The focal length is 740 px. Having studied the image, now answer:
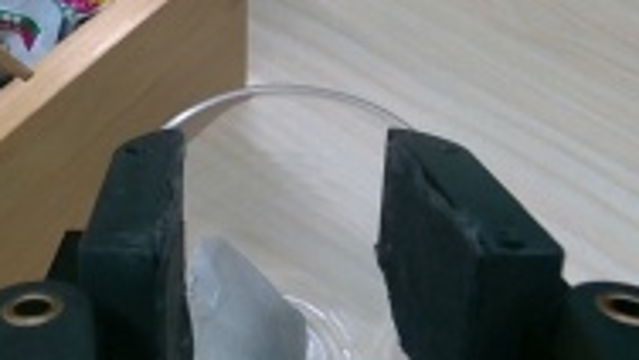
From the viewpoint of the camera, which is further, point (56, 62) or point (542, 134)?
point (542, 134)

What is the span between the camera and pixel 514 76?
0.979 ft

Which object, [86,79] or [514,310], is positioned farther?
[86,79]

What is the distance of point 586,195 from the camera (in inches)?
10.72

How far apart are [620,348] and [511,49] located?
0.826 feet

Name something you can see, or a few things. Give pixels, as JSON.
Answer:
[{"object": "cup", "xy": [300, 154]}]

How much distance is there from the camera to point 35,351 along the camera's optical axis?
6.2 cm

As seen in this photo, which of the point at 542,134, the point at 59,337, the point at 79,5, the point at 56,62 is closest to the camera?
the point at 59,337

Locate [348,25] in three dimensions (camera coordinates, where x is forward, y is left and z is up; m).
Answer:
(0.305, -0.011, 0.064)

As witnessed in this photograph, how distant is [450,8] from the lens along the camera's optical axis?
0.316m

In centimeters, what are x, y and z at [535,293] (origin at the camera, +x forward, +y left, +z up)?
(7.8, -2.1, -1.1)

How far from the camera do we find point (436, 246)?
0.087m

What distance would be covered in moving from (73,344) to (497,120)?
0.242 meters

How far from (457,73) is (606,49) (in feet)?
0.207

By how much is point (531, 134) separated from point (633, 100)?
4.5 centimetres

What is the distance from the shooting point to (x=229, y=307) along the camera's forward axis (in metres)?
0.190

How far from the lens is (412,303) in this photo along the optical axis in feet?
0.312

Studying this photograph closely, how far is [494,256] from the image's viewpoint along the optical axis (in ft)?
0.249
